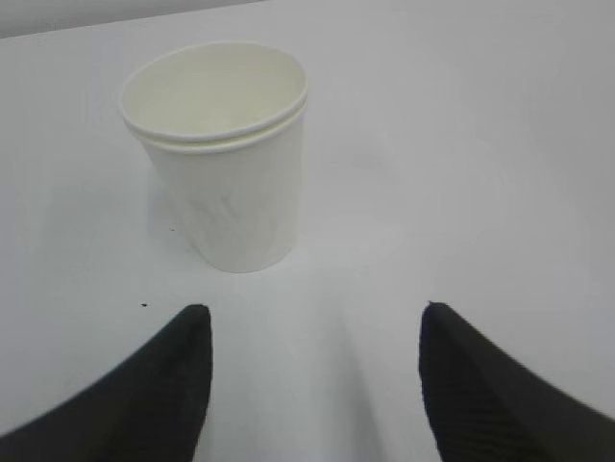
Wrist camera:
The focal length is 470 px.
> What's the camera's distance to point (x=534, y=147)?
0.287 meters
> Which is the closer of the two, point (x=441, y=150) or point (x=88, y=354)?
point (x=88, y=354)
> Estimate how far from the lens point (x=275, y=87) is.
0.209 meters
